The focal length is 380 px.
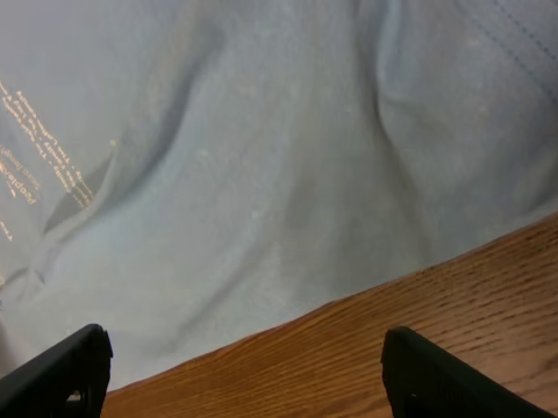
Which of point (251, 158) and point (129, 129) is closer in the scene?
point (251, 158)

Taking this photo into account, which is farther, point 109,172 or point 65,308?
point 65,308

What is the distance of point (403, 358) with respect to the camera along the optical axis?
0.282 ft

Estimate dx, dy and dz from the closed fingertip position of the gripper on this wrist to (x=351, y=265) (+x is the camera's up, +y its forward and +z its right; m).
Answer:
(0.009, 0.078, 0.041)

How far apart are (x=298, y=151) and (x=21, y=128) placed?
20.3cm

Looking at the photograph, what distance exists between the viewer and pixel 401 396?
3.46 inches

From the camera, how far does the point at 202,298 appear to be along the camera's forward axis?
22.1 centimetres

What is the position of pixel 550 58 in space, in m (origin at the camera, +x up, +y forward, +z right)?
(0.045, 0.119, 0.081)

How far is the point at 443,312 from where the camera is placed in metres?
0.16

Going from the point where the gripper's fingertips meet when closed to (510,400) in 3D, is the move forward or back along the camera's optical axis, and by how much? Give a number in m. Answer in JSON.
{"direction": "back", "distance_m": 0.033}

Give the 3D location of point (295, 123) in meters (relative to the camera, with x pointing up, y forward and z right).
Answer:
(0.036, 0.160, 0.007)

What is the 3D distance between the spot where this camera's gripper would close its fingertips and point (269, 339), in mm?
123

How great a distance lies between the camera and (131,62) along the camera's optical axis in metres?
0.18

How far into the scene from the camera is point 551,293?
14.3 cm

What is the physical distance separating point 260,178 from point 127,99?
0.09 metres

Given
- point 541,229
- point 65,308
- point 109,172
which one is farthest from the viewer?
point 65,308

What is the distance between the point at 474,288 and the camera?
0.505 feet

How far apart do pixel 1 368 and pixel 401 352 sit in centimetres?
49.9

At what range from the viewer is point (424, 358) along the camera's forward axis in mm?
77

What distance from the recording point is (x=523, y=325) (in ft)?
0.49

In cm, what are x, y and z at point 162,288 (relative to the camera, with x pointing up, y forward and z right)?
(-5.1, 23.4, -7.4)

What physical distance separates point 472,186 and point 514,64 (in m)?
0.04

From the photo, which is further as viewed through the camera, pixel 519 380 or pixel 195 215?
pixel 195 215

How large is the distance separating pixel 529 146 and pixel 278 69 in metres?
0.09

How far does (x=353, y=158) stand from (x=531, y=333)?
3.71 inches

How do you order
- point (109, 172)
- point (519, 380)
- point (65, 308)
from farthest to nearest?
1. point (65, 308)
2. point (109, 172)
3. point (519, 380)

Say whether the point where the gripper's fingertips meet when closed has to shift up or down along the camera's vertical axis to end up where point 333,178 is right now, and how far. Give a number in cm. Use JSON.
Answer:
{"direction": "up", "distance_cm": 4.7}
